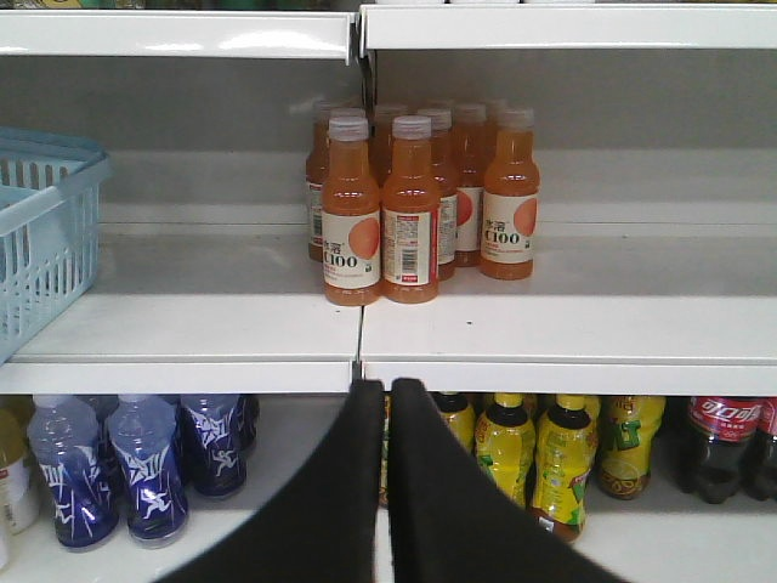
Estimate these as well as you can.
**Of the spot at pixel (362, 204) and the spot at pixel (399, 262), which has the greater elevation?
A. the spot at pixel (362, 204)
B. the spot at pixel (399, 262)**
A. the spot at pixel (362, 204)

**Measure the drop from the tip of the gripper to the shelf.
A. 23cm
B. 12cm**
A. 23cm

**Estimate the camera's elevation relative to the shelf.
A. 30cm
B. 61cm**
A. 30cm

